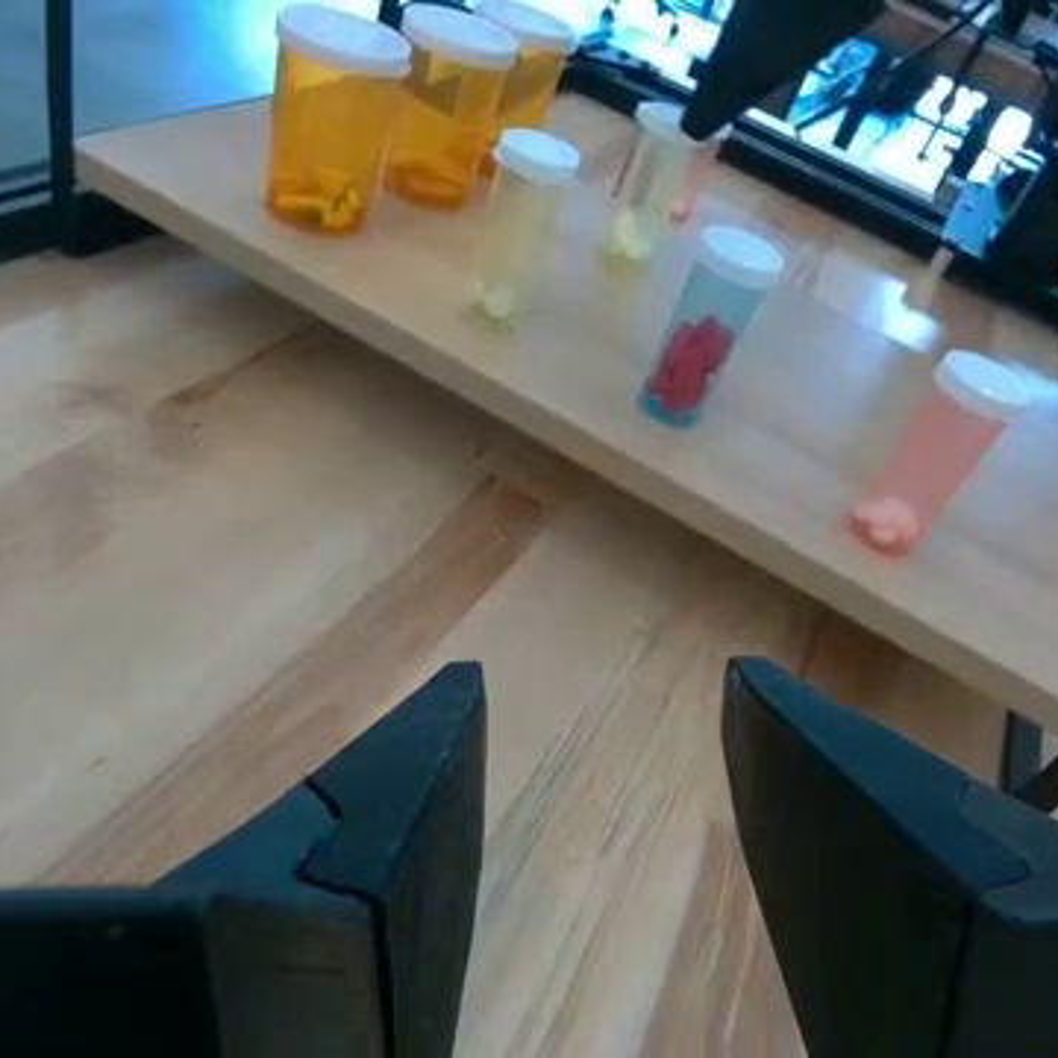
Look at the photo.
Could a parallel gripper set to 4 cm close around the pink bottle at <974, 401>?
Yep

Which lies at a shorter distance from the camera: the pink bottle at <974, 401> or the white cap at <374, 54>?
pink bottle

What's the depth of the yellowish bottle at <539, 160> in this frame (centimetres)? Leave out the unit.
29.0

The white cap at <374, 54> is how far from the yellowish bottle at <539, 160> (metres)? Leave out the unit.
0.071

